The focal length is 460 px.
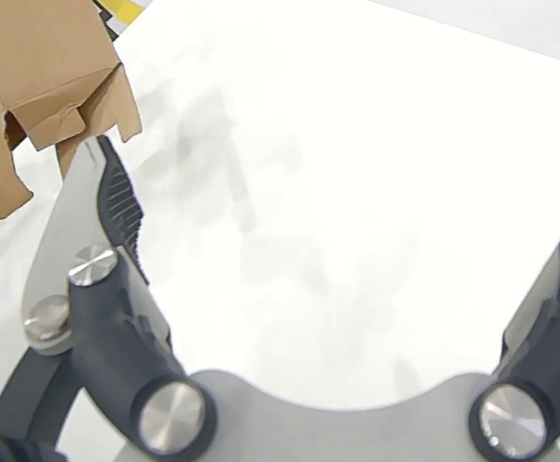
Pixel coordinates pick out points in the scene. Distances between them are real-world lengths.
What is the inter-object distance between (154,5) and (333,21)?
1.055 ft

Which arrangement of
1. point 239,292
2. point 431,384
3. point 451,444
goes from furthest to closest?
point 239,292 > point 431,384 > point 451,444

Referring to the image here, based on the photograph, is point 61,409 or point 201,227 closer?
point 61,409

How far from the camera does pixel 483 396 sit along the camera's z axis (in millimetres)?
62

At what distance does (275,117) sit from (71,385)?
1.345 ft

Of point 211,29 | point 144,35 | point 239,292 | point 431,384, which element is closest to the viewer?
point 431,384

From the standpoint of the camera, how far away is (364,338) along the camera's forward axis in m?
0.37

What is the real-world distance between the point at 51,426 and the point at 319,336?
0.30 metres

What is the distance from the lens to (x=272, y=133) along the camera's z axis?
47.3 centimetres

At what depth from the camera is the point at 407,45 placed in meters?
0.43

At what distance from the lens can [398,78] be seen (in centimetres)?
42.2

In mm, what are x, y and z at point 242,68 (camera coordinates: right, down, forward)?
(-53, -190, 525)

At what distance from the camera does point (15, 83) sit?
323 millimetres

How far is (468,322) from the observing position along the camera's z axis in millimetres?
331

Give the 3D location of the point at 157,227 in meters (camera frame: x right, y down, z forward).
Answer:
(-0.127, -0.007, 0.500)

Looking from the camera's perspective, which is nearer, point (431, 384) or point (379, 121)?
point (431, 384)

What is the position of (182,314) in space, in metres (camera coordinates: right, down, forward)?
(-0.088, 0.070, 0.454)

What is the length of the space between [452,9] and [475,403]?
135.0 cm

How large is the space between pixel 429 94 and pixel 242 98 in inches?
8.48

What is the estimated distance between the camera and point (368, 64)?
1.453 feet

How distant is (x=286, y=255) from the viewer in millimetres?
419

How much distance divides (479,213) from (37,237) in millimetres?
486

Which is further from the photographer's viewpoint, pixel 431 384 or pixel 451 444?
pixel 431 384
